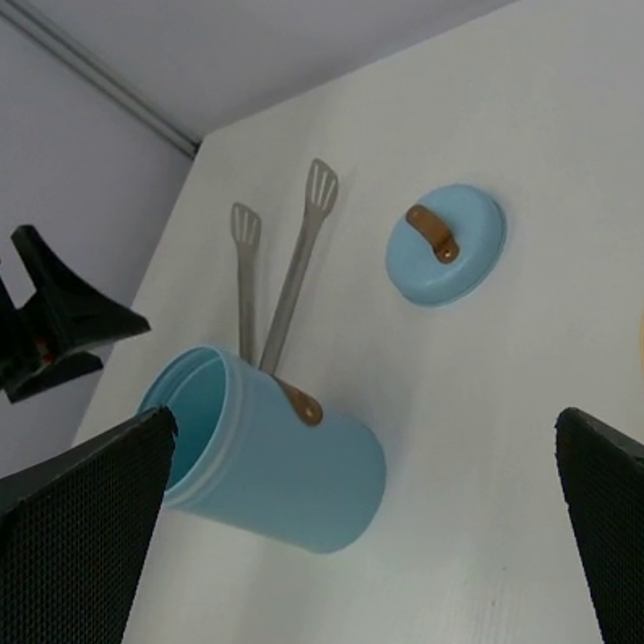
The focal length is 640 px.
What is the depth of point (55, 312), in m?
0.454
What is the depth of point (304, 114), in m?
0.827
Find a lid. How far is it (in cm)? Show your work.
Location: (446, 242)
Opposite edges: (399, 291), (492, 198)
Size in the image = √((492 − 399)² + (291 − 198)²) = 132 px
True size ≈ 10.6 cm
Distance = focal length × true size / size in the image = 640 × 10.6 / 132 = 51.4 cm
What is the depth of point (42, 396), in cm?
86.3
